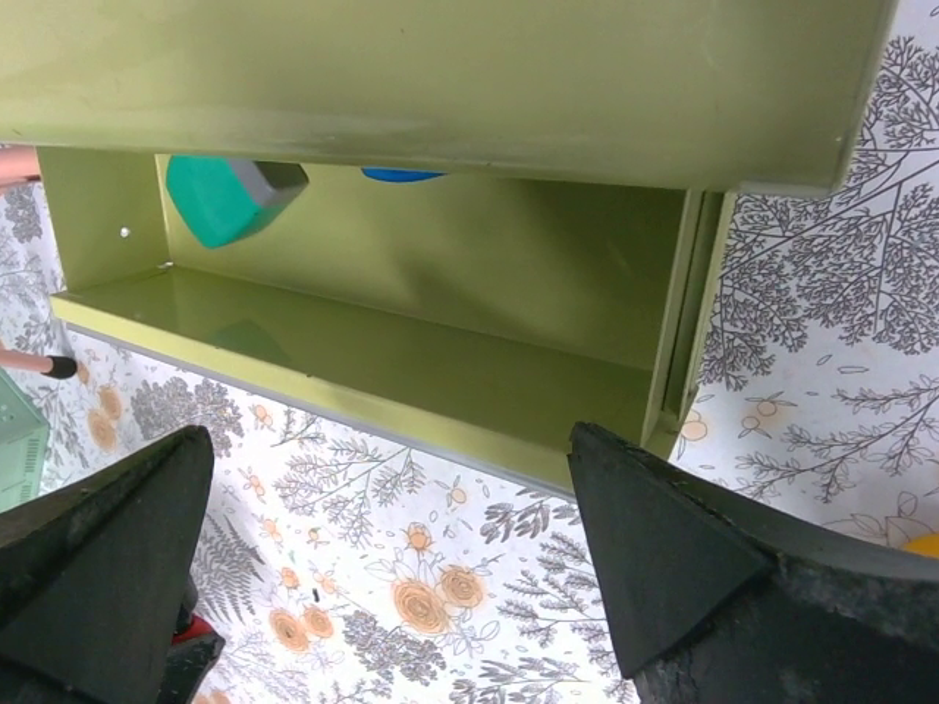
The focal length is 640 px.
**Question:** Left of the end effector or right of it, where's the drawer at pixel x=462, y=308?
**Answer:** right

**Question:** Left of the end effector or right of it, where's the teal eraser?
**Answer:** left

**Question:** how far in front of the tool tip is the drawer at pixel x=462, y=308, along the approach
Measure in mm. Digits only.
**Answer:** 75

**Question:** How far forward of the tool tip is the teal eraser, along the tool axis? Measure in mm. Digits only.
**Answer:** 117

